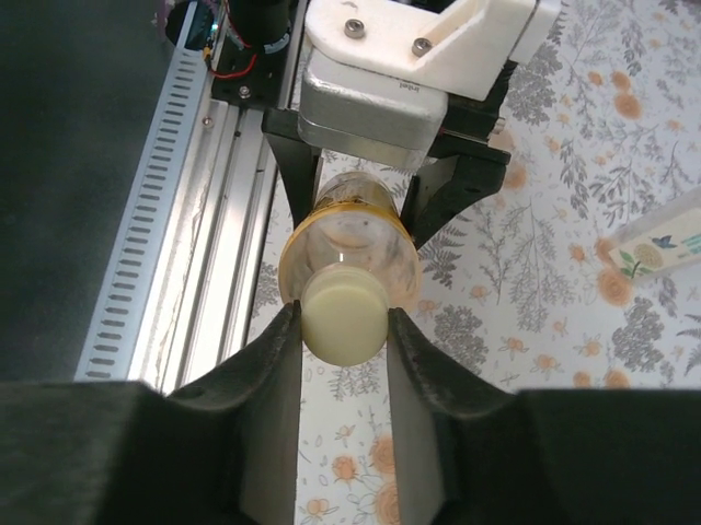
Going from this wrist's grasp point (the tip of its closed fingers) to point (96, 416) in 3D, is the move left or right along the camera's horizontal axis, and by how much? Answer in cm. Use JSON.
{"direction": "left", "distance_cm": 1.8}

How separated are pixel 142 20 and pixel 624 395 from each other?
22.80 inches

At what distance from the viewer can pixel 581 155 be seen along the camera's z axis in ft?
1.710

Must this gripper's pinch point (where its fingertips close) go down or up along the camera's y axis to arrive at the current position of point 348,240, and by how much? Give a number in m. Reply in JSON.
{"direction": "up", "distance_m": 0.028}

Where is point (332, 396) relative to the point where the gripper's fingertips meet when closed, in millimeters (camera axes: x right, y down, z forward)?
(-16, 102, 233)

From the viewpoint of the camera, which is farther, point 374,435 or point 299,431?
point 374,435

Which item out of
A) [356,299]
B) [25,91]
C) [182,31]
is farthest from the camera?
[182,31]

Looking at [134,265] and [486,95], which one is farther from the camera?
[134,265]

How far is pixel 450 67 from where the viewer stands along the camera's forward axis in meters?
0.114

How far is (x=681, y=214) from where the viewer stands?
0.384 m

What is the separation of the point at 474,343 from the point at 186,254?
288 mm

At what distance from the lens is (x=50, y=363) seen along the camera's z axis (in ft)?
1.150

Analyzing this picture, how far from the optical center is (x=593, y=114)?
54.7 cm

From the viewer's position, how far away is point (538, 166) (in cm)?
50.4

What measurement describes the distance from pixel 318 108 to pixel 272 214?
0.313 metres

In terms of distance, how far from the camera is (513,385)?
414mm

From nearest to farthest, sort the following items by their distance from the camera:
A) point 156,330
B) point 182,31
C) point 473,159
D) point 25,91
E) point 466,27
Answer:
1. point 466,27
2. point 473,159
3. point 156,330
4. point 25,91
5. point 182,31

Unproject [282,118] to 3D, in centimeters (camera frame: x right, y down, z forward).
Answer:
(-2.9, -5.8, 17.5)

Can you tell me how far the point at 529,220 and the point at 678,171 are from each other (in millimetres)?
236

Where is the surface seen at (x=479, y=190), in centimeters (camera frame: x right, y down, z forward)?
(5.5, -3.1, 18.9)

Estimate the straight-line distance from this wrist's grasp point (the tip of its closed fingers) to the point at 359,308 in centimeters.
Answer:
1.1

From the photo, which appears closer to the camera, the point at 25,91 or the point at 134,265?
the point at 134,265

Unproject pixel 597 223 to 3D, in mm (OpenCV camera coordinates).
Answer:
(282, -43, 493)

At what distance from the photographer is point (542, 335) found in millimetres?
437

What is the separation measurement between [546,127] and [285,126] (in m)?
0.453

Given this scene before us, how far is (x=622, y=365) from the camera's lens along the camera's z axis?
0.441 m

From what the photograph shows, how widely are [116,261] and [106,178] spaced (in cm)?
8.6
